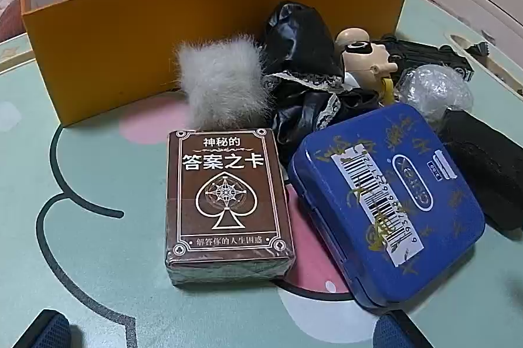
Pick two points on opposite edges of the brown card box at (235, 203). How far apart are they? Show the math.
Actual span ≈ 4.0 cm
Edge pixels: (167, 207), (286, 201)
Span in the image = sqrt((286 - 167)^2 + (207 - 201)^2) = 119 px
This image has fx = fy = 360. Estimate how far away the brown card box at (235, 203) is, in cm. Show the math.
Distance = focal length * actual span / span in the image = 360 * 4.0 / 119 = 12.1 cm
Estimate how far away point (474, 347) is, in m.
0.106
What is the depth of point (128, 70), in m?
0.160
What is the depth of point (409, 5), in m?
0.283
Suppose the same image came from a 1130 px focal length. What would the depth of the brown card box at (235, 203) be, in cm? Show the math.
Distance = focal length * actual span / span in the image = 1130 * 4.0 / 119 = 38.0 cm
